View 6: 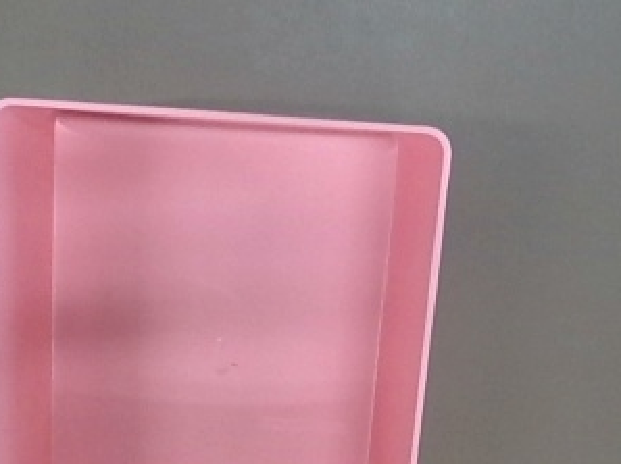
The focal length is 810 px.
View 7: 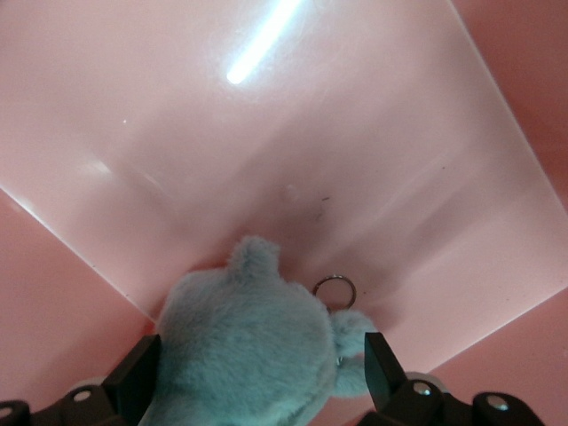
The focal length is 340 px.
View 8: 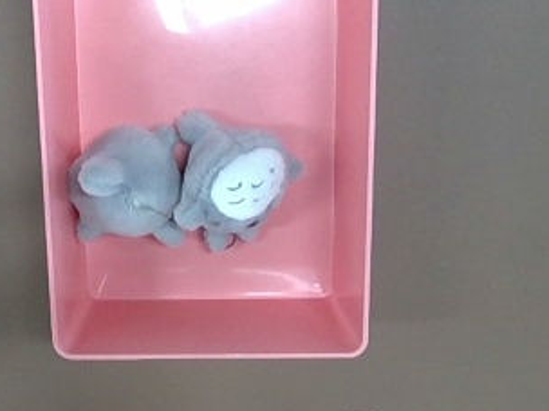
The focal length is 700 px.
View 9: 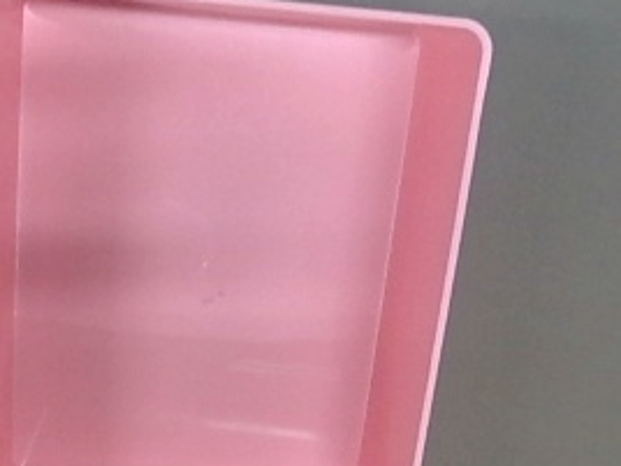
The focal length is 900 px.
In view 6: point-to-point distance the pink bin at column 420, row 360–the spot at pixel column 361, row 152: 14 centimetres
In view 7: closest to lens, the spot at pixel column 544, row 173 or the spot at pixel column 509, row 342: The spot at pixel column 544, row 173
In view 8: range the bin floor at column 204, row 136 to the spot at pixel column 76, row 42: 14 centimetres
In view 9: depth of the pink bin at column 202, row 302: 53 centimetres
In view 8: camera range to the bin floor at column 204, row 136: 57 centimetres
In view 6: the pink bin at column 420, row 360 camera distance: 45 centimetres
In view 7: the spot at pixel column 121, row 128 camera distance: 16 centimetres
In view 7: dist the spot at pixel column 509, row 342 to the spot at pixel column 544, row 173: 10 centimetres
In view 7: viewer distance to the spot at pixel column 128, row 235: 18 centimetres
